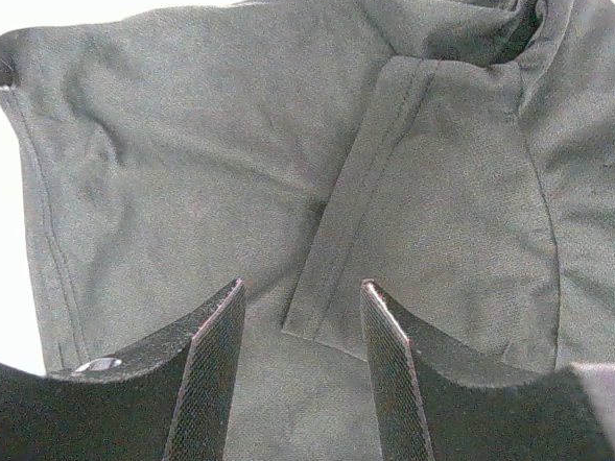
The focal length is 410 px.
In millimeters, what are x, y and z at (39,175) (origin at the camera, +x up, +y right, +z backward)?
(32, -155, -234)

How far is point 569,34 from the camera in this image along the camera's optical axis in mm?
195

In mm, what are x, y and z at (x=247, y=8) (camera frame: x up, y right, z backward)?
(117, -31, -216)

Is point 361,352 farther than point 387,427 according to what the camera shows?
Yes

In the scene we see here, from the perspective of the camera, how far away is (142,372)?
6.6cm

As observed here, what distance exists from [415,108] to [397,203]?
0.048m

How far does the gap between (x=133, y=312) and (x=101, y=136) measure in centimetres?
10.1

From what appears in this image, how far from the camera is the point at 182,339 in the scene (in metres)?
0.090

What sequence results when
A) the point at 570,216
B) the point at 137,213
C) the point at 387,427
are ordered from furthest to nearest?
the point at 137,213, the point at 570,216, the point at 387,427

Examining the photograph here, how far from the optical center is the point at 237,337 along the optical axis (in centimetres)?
13.2

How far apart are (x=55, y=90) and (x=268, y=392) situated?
20.8 centimetres

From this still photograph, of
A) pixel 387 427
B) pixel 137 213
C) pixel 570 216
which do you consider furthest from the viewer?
pixel 137 213

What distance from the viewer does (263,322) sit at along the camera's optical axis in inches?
8.60

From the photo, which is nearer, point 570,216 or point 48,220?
point 570,216

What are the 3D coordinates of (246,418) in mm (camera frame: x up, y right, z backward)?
(-104, -33, -222)

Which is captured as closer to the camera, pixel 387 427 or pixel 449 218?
pixel 387 427

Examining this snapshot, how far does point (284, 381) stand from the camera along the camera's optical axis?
21.8 centimetres

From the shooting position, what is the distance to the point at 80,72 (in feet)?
0.754

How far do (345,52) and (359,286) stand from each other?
4.72 inches

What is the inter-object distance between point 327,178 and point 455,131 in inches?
2.67

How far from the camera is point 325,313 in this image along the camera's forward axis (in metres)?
0.213

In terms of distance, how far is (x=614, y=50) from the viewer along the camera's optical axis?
0.193 m

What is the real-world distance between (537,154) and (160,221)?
197 mm
